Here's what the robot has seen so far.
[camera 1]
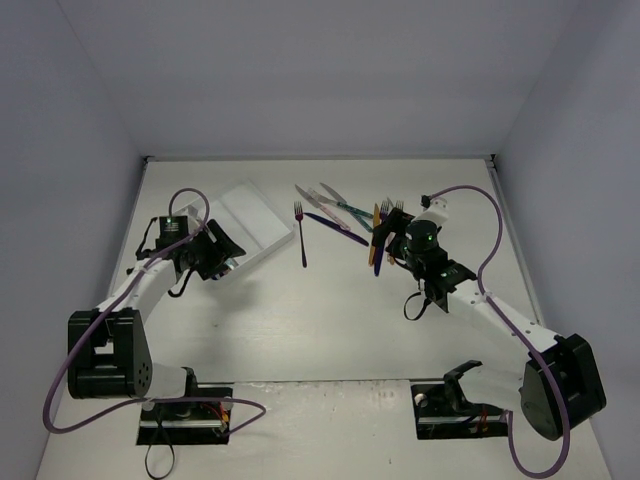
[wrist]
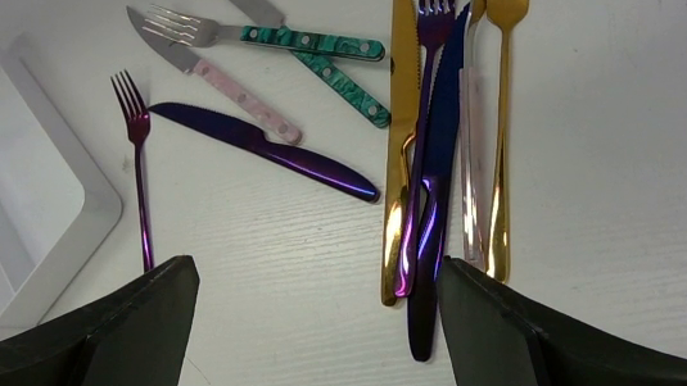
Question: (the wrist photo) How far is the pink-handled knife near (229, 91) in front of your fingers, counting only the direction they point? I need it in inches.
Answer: approximately 8.6 in

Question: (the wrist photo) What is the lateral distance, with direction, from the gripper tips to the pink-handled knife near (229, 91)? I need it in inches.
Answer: 2.5 in left

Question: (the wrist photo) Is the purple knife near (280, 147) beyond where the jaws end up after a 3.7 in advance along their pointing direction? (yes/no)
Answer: yes

